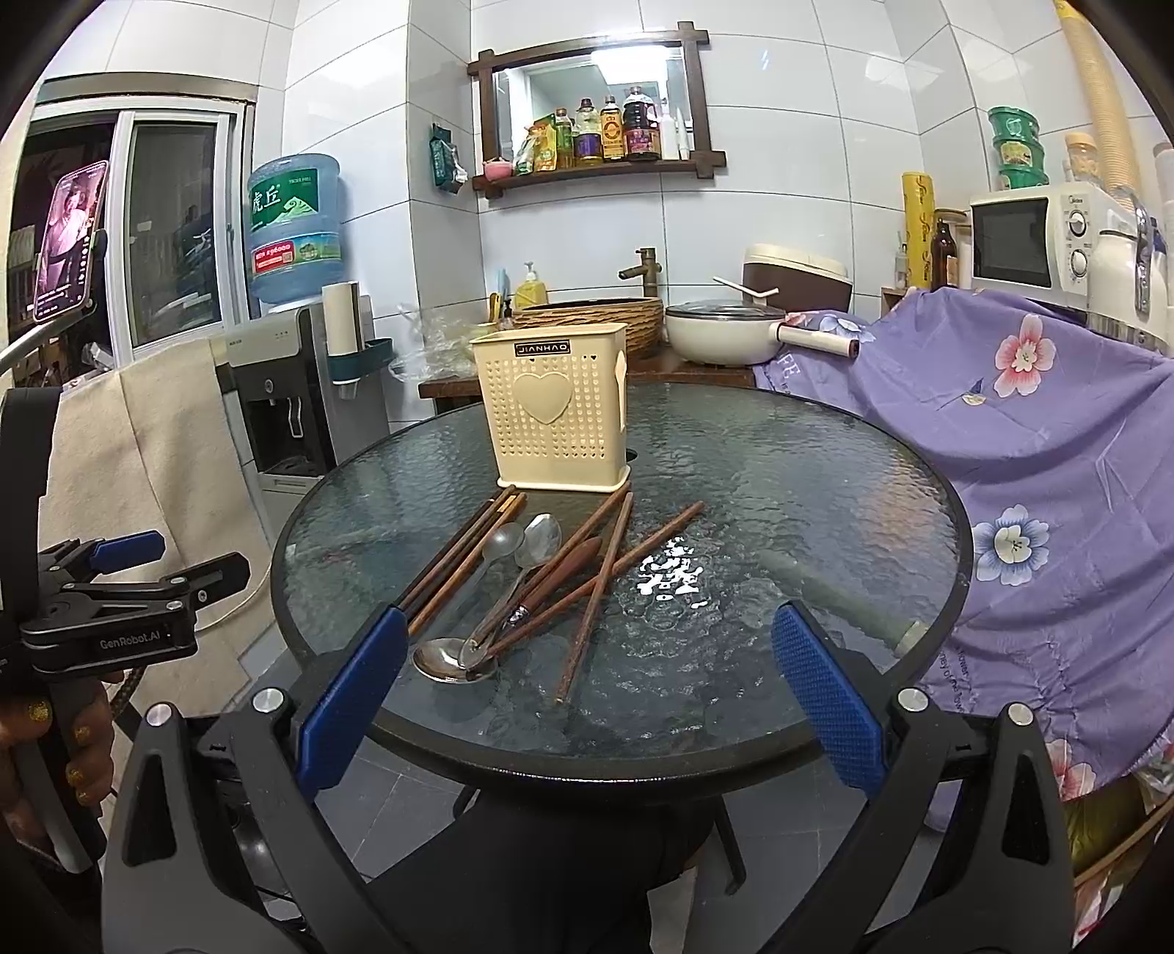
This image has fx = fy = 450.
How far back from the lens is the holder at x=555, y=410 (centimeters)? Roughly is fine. ~42 cm.
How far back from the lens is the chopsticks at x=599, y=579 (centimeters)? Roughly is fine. ~31 cm.
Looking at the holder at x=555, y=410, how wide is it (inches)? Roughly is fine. ~5 in.
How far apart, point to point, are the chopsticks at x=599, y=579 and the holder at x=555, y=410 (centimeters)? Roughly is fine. ~18 cm.
